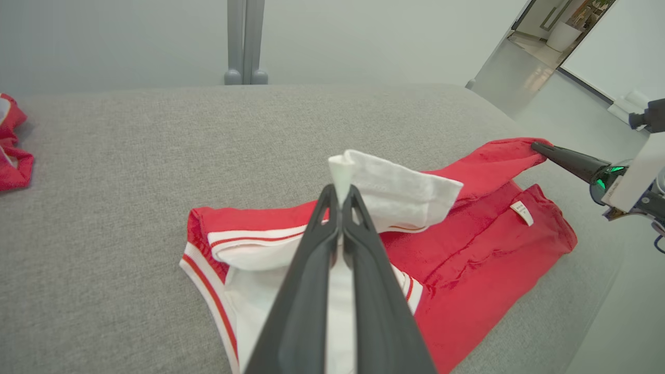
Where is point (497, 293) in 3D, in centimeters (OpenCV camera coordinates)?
(15.7, 10.1, 23.9)

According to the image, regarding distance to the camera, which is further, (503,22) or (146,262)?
(503,22)

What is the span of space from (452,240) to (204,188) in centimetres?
25.0

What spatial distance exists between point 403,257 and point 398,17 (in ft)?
2.416

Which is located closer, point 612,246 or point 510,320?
point 510,320

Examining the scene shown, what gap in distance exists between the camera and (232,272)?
6.90 inches

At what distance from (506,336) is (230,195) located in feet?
0.943

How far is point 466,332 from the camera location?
209 millimetres

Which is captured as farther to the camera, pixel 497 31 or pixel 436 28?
pixel 497 31

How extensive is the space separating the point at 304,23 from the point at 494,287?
655mm

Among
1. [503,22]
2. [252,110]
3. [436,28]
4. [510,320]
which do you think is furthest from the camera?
[503,22]

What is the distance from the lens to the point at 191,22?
0.495 meters

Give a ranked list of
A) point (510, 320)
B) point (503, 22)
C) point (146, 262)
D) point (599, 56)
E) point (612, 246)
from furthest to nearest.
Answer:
1. point (599, 56)
2. point (503, 22)
3. point (612, 246)
4. point (510, 320)
5. point (146, 262)

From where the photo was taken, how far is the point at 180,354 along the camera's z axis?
0.507 feet

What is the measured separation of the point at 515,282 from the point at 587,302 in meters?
0.150

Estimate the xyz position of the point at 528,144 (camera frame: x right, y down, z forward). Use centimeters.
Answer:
(26.4, -5.7, 33.1)

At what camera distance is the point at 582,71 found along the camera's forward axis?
2.578 m

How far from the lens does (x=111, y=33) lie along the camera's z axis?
0.447m

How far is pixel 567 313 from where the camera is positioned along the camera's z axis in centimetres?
27.9

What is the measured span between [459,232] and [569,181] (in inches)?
14.32

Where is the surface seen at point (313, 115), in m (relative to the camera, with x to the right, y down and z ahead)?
(-0.026, -0.100, 0.346)

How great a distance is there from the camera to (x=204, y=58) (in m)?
0.558

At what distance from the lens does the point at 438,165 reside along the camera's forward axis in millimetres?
345
